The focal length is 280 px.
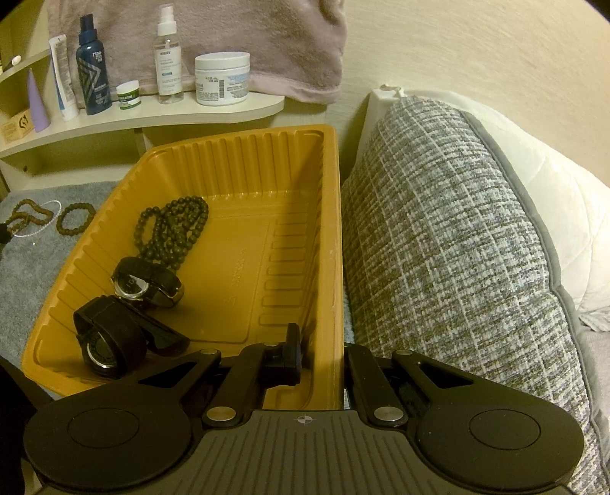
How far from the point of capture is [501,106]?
1.109ft

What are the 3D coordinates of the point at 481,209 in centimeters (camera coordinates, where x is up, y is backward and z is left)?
(3.5, -15.9, -11.7)

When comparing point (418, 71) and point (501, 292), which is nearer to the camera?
point (501, 292)

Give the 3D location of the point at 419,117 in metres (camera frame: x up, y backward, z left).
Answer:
(0.126, -0.208, -0.100)

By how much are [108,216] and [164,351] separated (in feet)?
0.453

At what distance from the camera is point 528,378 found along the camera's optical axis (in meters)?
0.109

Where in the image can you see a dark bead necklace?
(172, 232)

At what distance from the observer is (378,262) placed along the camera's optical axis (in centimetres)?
21.1

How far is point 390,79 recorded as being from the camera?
33.6 centimetres

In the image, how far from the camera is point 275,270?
0.230 metres

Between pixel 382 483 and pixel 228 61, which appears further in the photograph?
pixel 228 61

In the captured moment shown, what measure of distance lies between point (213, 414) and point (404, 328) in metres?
0.151

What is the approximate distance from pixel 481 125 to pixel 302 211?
7.48 inches

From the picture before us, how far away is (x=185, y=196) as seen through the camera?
0.984 feet

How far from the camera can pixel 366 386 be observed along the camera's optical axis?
0.068 metres

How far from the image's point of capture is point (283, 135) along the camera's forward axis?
260mm

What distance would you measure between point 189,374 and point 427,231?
0.549 ft

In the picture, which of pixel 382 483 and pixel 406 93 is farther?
pixel 406 93
